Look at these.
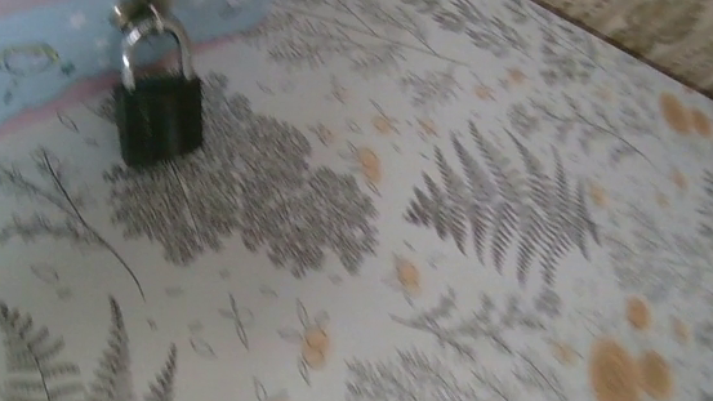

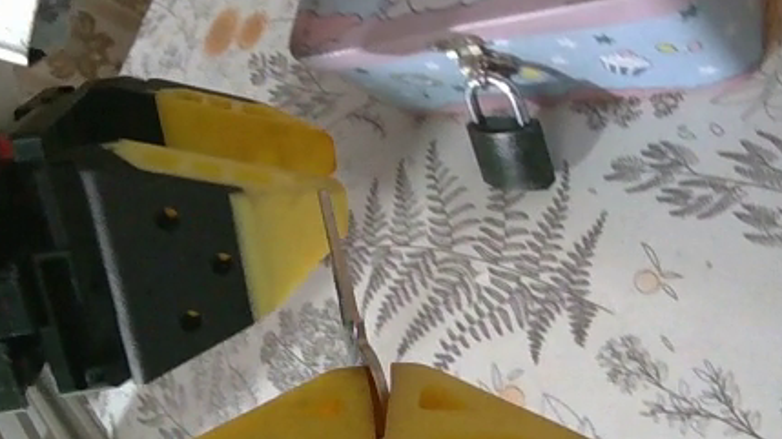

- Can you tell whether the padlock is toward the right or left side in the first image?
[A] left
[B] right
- [A]
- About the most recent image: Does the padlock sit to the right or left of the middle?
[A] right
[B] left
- [A]
